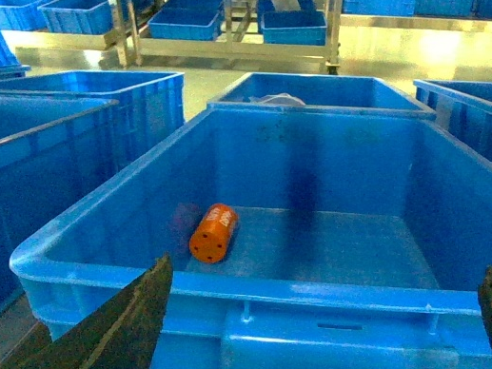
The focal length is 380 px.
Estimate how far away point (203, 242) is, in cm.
45.1
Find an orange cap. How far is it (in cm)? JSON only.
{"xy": [212, 234], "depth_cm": 44.6}
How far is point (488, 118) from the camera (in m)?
0.606
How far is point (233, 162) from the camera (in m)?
0.580
